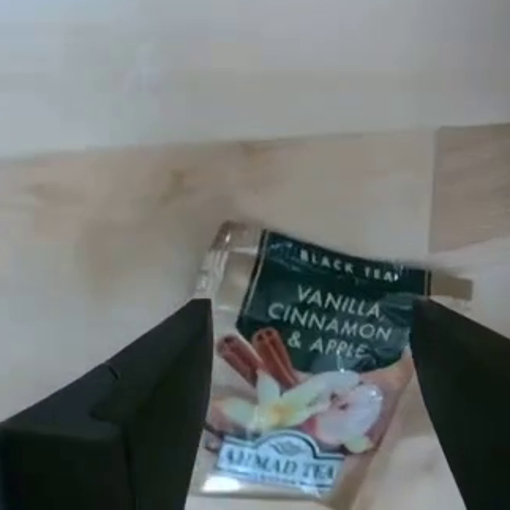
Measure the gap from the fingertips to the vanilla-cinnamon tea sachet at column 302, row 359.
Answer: 0.015 meters
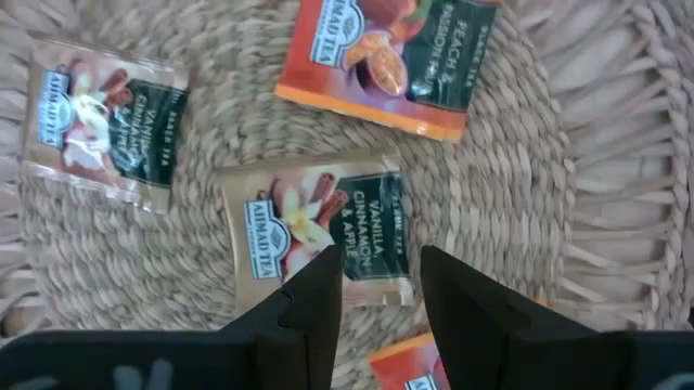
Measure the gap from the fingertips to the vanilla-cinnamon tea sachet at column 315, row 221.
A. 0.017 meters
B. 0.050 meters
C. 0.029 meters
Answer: B. 0.050 meters
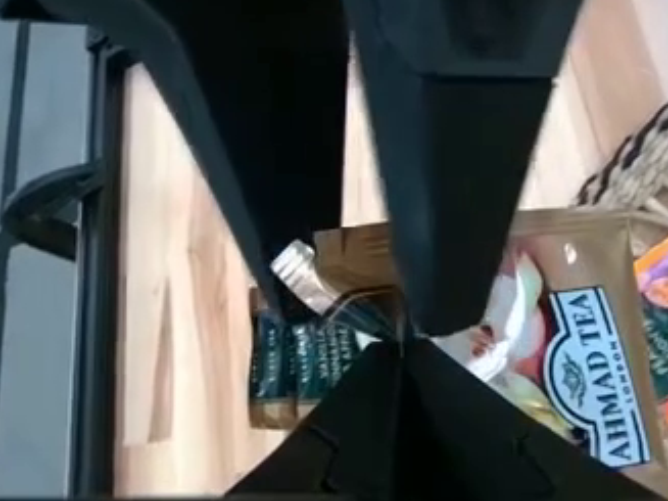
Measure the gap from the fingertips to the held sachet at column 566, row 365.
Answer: 0.027 meters
